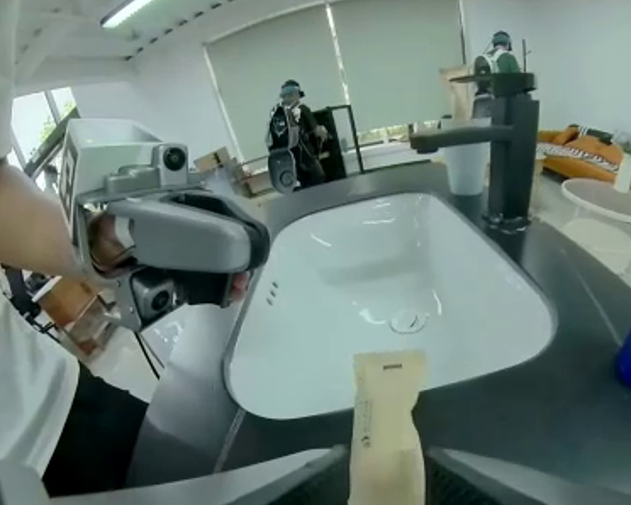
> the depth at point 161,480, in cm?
It's about 16.3 cm away.
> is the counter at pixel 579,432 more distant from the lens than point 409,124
No
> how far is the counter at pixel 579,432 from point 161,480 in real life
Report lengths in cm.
I get 33.4 cm.
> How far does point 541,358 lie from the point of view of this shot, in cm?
Point 541,358 sits about 13.2 cm away.
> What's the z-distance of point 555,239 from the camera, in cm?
I'd estimate 23.7 cm.
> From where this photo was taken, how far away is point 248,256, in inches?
Depth: 5.8 in.
